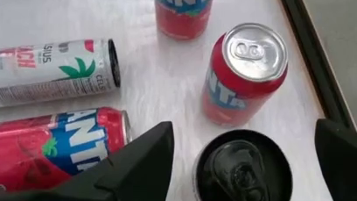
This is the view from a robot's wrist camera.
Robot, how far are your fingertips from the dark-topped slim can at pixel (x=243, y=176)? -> about 0.060 metres
